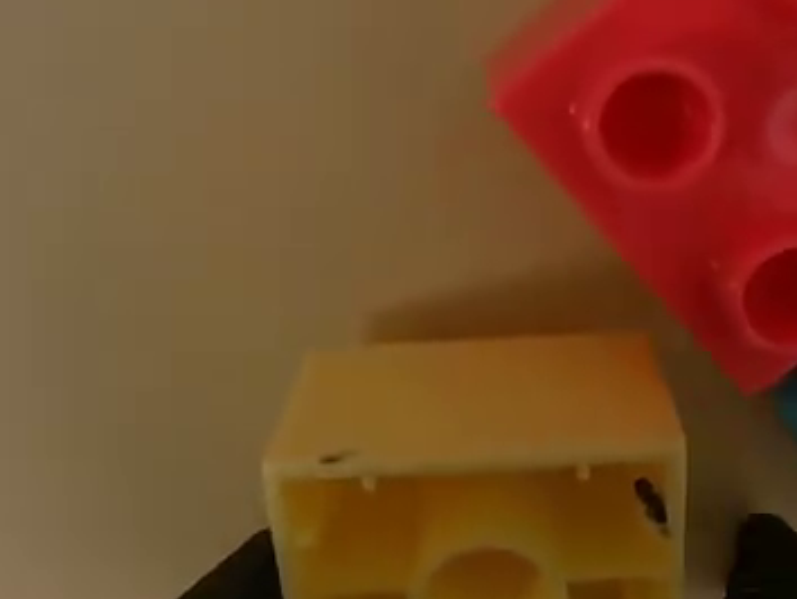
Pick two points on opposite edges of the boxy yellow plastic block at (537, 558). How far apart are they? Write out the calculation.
Real span ≈ 3.3 cm
Endpoints: (278, 558), (683, 558)
Span in pixels = 683 - 278 = 405 px
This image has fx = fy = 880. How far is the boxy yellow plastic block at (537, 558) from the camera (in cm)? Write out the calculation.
Distance = focal length · real span / span in pixels = 880 · 3.3 / 405 = 7.2 cm
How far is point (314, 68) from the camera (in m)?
0.079
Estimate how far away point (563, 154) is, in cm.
6.2
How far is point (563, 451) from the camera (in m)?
0.067
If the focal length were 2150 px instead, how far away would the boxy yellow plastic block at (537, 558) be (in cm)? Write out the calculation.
Distance = focal length · real span / span in pixels = 2150 · 3.3 / 405 = 17.5 cm
